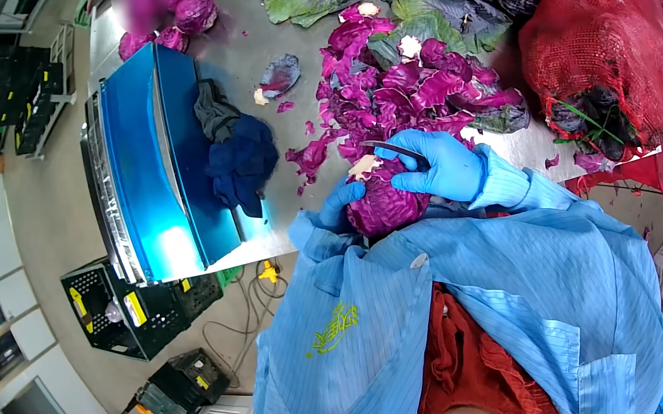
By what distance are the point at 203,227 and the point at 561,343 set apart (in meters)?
0.569

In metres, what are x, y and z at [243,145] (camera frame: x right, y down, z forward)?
(-0.172, -0.122, 0.511)

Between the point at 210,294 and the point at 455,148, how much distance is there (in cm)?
116.0

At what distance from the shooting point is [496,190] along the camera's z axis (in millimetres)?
256

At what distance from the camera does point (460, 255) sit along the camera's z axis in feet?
0.722

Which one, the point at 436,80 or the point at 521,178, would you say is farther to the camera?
the point at 436,80

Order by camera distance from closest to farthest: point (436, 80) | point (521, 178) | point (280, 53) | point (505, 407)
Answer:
point (505, 407), point (521, 178), point (436, 80), point (280, 53)

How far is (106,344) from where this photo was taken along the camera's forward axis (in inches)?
30.51

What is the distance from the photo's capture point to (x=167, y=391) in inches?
47.44

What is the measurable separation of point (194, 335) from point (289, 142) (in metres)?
1.693

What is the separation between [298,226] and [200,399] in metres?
1.796

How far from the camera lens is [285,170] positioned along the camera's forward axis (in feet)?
1.853

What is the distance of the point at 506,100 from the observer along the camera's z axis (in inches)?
17.26

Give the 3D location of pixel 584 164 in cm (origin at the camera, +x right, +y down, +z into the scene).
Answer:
(57.0, -11.2, 41.8)

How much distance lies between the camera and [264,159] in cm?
53.4

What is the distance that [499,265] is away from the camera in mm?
203

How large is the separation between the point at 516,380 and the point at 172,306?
107.2cm

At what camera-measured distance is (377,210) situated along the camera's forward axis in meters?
0.330

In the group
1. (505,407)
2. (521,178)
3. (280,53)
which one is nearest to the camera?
(505,407)

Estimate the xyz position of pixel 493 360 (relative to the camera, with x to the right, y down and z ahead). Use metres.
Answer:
(0.102, 0.094, 0.129)

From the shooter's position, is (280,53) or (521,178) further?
(280,53)

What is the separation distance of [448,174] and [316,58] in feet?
1.286

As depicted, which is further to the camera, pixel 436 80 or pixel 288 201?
pixel 288 201
